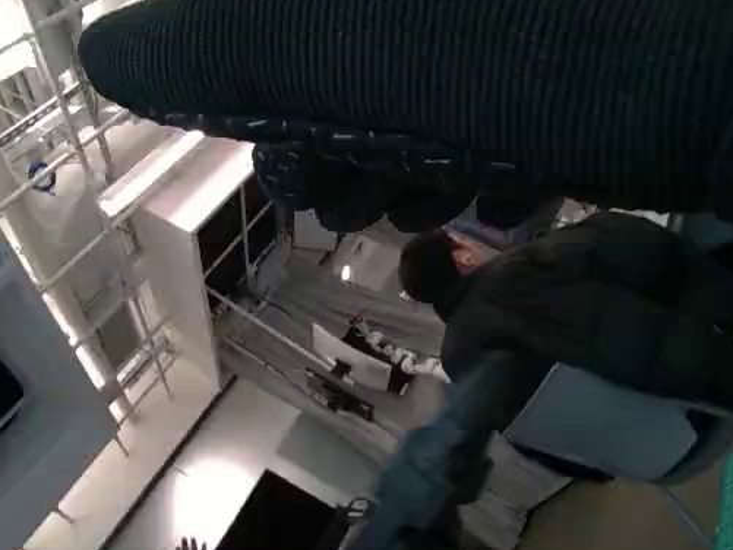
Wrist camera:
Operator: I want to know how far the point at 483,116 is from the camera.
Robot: Roughly 74 millimetres.
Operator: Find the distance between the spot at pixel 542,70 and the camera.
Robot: Around 70 millimetres.
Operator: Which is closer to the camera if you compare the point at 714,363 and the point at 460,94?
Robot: The point at 460,94 is closer.
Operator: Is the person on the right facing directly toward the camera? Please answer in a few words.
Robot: No, facing away.
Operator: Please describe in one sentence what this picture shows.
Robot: The picture shows a tilted view of an indoor workspace with a dark ribbed object across the top, a person in dark clothing on the right, and white frames and panels on the left.
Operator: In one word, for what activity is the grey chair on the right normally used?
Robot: Sitting
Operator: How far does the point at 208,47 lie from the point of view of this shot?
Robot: It's roughly 84 millimetres from the lens.
